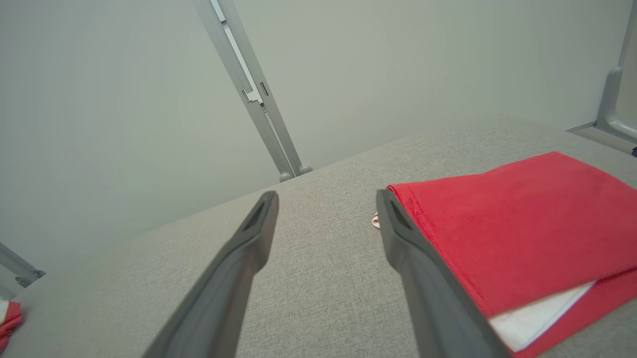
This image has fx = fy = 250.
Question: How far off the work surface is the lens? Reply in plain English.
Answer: It's 0.206 m up.

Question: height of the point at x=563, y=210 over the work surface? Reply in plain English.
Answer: Its height is 0.020 m.

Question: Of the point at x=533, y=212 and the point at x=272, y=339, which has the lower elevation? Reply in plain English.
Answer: The point at x=272, y=339 is lower.

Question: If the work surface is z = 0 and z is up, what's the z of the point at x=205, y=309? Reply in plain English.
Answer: Its height is 0.159 m.

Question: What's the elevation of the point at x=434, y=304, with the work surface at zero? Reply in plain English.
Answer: Its height is 0.139 m.

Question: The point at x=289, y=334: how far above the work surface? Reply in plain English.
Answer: Its height is 0.000 m.

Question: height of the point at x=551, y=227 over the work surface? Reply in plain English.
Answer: Its height is 0.019 m.

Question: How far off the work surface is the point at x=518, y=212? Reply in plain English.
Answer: It's 0.023 m up.

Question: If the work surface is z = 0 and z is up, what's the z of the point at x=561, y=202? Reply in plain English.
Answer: Its height is 0.022 m.

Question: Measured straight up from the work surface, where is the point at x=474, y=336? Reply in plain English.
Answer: It's 0.141 m up.

